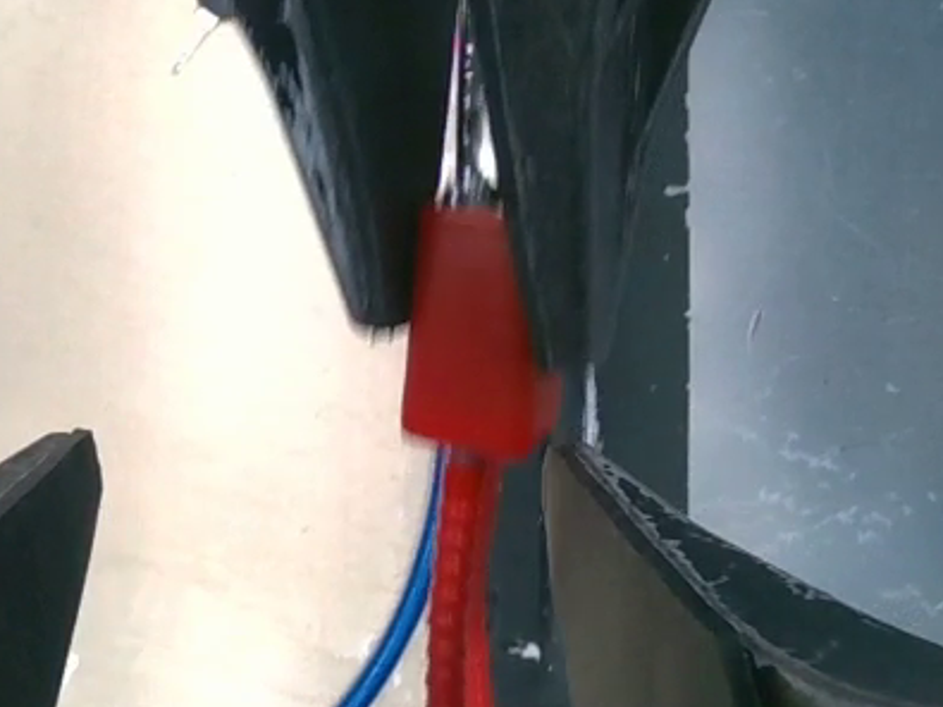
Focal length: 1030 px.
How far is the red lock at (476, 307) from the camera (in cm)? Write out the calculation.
Real size ≈ 3.1 cm
Opposite edges: (476, 206), (476, 457)
Size in the image = 457 − 206 = 251 px
Distance from the camera = focal length × real size ÷ size in the image = 1030 × 3.1 ÷ 251 = 12.7 cm
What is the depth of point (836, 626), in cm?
8.1
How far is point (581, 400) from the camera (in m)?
0.483
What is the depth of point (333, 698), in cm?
47.4
